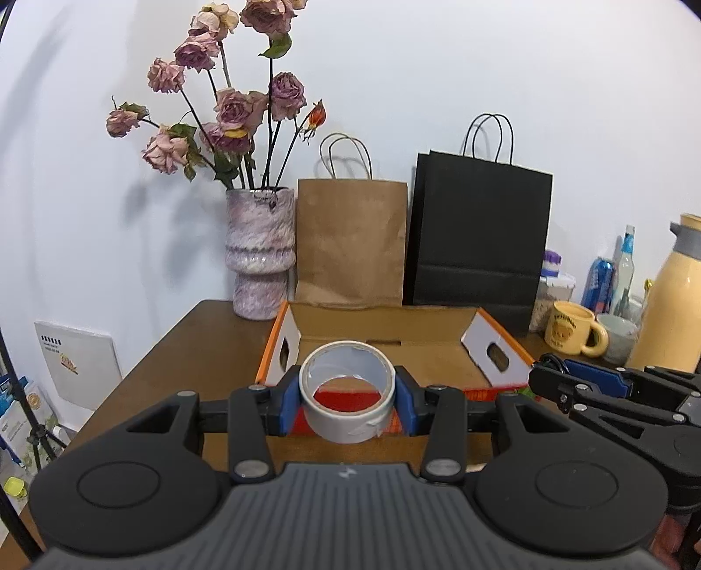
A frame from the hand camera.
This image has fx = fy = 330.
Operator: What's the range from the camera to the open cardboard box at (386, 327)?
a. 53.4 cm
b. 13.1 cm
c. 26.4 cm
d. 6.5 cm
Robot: a
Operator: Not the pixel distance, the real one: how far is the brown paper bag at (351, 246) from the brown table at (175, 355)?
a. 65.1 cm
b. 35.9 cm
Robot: b
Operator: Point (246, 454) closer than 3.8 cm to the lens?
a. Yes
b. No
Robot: b
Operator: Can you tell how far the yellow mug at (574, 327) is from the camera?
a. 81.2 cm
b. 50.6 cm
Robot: b
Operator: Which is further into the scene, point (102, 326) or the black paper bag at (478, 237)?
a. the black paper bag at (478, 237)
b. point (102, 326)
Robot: b
